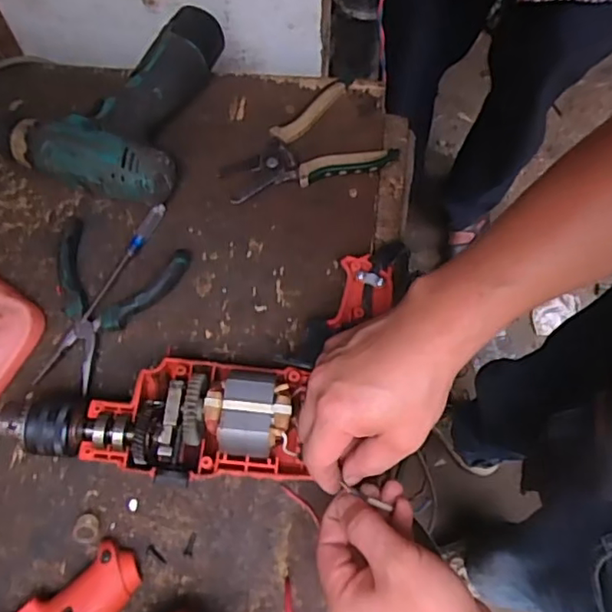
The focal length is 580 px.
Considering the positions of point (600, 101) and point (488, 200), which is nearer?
point (488, 200)

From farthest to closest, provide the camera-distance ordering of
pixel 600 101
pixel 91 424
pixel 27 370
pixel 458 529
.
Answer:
1. pixel 600 101
2. pixel 458 529
3. pixel 27 370
4. pixel 91 424

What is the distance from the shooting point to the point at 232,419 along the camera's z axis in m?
0.408

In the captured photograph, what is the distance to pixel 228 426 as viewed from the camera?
40.7cm

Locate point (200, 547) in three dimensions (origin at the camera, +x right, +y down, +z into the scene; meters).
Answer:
(-0.078, 0.180, 0.434)

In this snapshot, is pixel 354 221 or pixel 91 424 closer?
pixel 91 424

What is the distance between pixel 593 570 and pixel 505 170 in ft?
2.446

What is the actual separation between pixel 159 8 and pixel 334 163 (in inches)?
10.40

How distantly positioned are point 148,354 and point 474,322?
274 mm

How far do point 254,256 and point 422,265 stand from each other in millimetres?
927

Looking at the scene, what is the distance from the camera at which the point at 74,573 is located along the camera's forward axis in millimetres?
426

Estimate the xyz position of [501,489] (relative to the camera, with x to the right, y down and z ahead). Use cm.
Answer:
(39.7, 37.4, 118.8)

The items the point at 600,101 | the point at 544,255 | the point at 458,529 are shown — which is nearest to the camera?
the point at 544,255

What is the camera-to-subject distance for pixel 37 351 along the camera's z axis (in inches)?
19.21

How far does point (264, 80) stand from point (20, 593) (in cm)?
48.4

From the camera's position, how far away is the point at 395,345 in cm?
34.9

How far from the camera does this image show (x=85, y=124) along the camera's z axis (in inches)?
20.47

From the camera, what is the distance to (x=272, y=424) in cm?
40.9

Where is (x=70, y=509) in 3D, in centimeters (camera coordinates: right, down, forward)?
(-17.9, 15.5, 44.3)

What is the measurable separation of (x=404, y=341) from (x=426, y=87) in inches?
29.88

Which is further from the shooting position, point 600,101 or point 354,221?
point 600,101

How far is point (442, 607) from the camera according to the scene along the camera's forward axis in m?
0.324

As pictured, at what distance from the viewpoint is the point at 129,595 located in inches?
16.44
